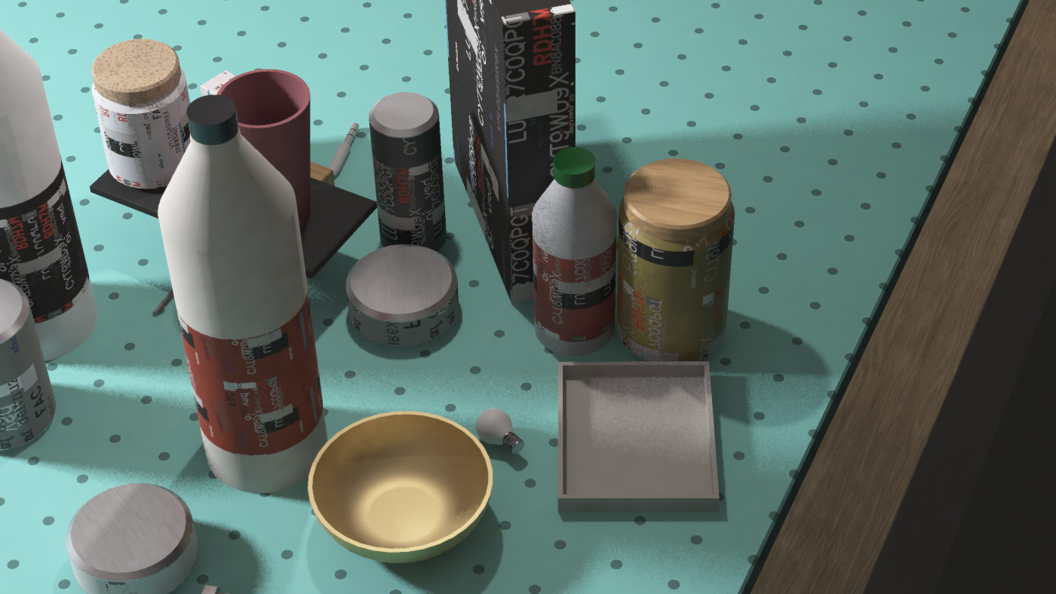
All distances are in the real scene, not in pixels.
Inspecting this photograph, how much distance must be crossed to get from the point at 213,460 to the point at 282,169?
0.22 metres

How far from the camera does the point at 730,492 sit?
4.541 feet

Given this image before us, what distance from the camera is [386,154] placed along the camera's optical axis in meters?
1.48

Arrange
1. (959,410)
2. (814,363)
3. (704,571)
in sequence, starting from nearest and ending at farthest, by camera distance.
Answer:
(959,410)
(704,571)
(814,363)

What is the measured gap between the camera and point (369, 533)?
4.456 ft

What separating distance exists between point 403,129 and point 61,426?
13.11 inches

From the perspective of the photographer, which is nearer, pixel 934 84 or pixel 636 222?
pixel 636 222

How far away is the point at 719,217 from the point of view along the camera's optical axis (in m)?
1.38

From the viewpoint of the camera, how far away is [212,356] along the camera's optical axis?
4.264 ft

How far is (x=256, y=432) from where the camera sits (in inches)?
53.01

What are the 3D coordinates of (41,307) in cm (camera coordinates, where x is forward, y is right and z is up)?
(145.2, -35.9, -0.8)

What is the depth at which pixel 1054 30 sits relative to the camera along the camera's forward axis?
332.0cm

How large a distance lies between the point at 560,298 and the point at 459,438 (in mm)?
136

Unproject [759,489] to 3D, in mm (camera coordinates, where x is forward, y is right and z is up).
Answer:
(1386, 163, -136)

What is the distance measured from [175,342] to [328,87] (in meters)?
0.33

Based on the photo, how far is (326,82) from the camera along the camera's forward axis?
68.01 inches

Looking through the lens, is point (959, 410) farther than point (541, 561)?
No
